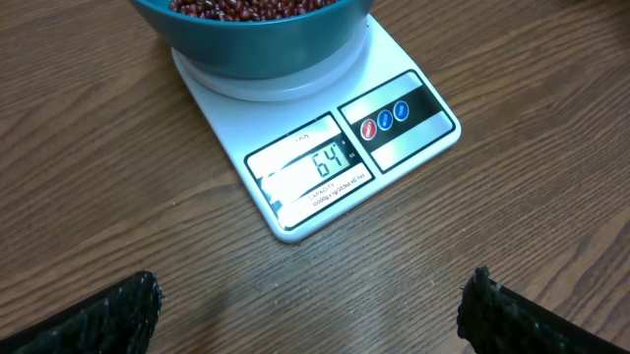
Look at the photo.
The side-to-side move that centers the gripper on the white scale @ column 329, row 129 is 0.4 inches to the right.
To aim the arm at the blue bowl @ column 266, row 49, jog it 1.0 inches to the left and 2.3 inches up.
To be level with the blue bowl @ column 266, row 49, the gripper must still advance 4.0 inches.
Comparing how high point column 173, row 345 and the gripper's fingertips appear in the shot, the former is lower.
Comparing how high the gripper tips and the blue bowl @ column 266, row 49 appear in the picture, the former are lower.
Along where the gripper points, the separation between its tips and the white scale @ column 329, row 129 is 5.4 inches.
